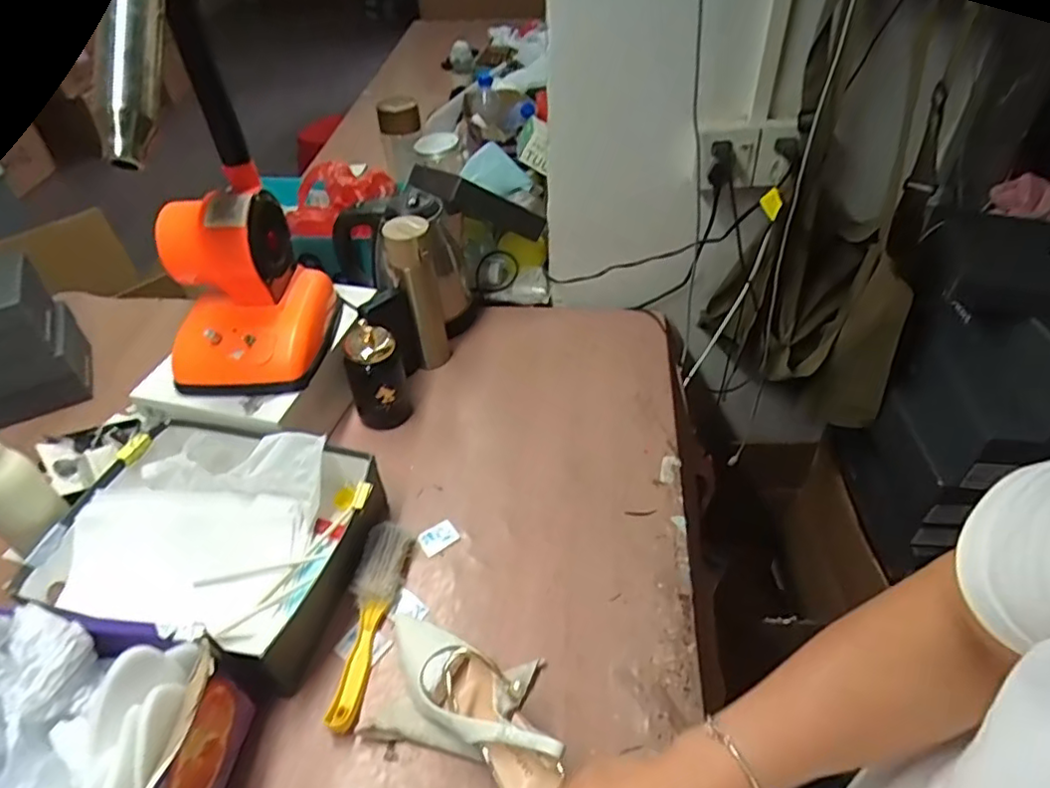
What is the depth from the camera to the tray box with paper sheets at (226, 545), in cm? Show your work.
Edges: (37, 542), (318, 644)
Physical size across the line of sight ≈ 34.5 cm
Size in the image = √((318 - 37)² + (644 - 542)²) = 299 px
Focal length ≈ 620 px
Depth = focal length × physical size / size in the image = 620 × 34.5 / 299 = 71.5 cm
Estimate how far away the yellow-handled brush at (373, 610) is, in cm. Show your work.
Edges: (398, 525), (329, 729)
Physical size across the line of sight ≈ 23.5 cm
Size in the image = √((398 - 329)² + (729 - 525)²) = 215 px
Depth = focal length × physical size / size in the image = 620 × 23.5 / 215 = 67.8 cm
